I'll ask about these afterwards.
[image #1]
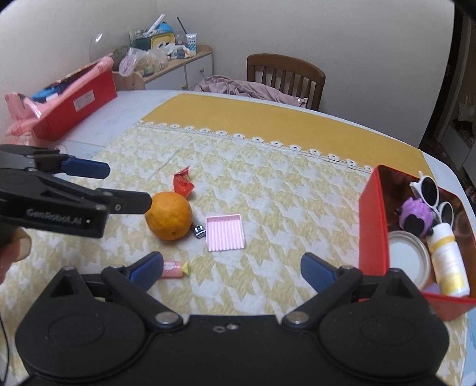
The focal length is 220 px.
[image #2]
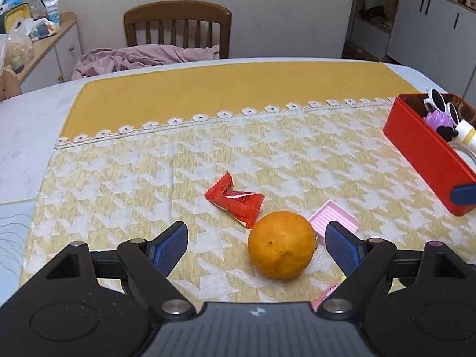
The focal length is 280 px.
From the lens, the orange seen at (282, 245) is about 19 cm away.
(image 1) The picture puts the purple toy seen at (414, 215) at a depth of 21 cm.
